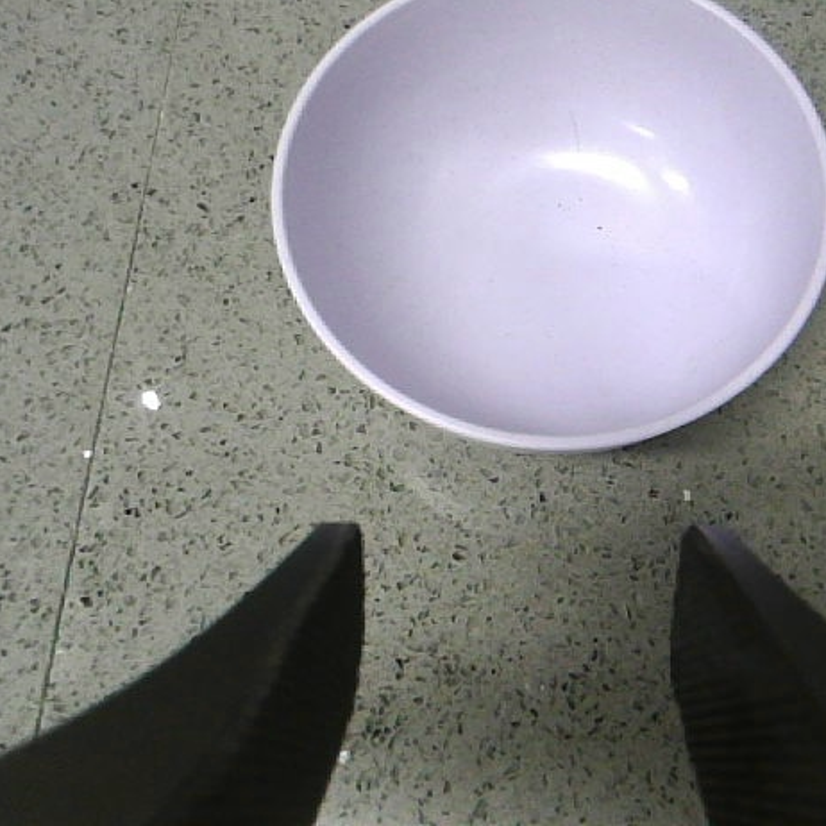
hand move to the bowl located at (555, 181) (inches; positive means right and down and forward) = 0.4, -1.1, 6.5
